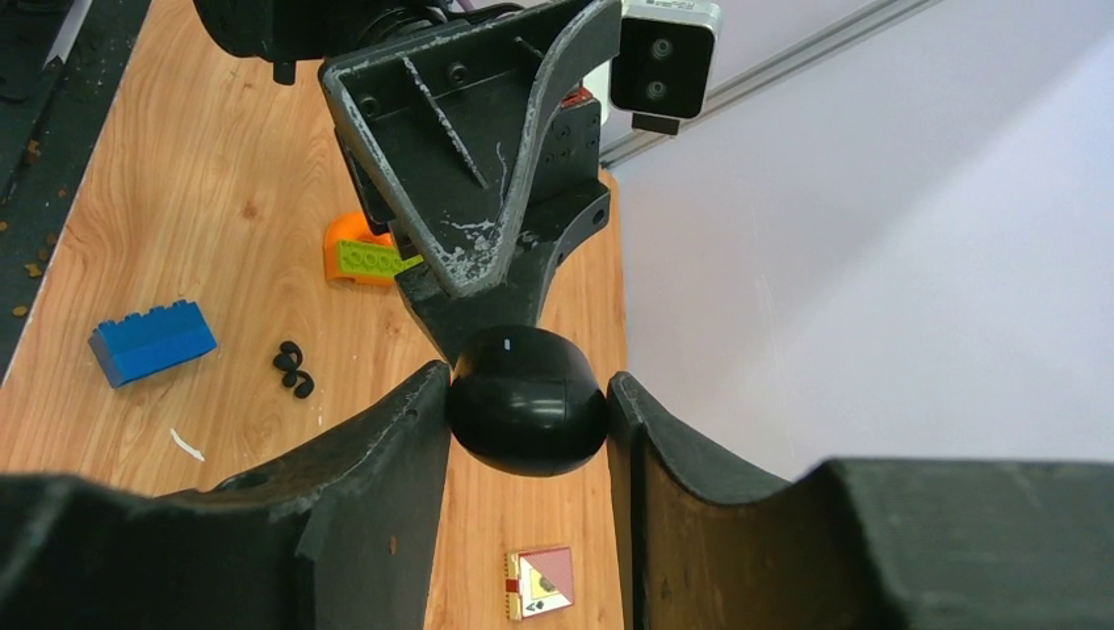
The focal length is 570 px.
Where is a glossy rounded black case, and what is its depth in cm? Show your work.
Position in the image: (526, 425)
Endpoints: (463, 370), (604, 440)
Size in pixels = √((604 − 463)² + (440 − 370)²) = 157 px
Real size ≈ 3.7 cm
Depth = focal length × real size / size in pixels = 570 × 3.7 / 157 = 13.4 cm
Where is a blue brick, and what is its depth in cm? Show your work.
Position in the image: (150, 341)
Endpoints: (142, 314), (163, 369)
Size in pixels = √((163 − 142)² + (369 − 314)²) = 59 px
Real size ≈ 4.2 cm
Depth = focal length × real size / size in pixels = 570 × 4.2 / 59 = 40.6 cm
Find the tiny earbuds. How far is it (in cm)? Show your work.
Position in the image: (290, 366)
Endpoints: (281, 343), (304, 398)
Size in pixels = √((304 − 281)² + (398 − 343)²) = 60 px
Real size ≈ 5.3 cm
Depth = focal length × real size / size in pixels = 570 × 5.3 / 60 = 50.4 cm
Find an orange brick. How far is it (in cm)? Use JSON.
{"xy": [344, 232], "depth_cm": 55.7}
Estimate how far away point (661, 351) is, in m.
0.87
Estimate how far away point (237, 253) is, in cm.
48.7
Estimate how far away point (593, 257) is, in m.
0.91
